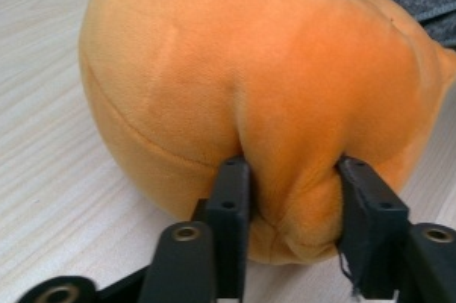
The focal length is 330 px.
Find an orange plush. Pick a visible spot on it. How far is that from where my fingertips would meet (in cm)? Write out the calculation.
Where the fingertips would meet: at (291, 188), depth ≈ 11.4 cm
Orange plush: at (268, 99), depth ≈ 9.6 cm
Forward = object depth − fingertip depth = 9.6 − 11.4 = -1.8 cm
Right of the fingertips ≈ -0.8 cm
Down from the fingertips ≈ -2.7 cm
Total distance = √(forward² + right² + down²) = √((-1.8)² + (-0.8)² + (-2.7)²) = 3.3 cm
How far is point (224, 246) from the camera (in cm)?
7.4
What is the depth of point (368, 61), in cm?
8.7
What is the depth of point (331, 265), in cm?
14.7
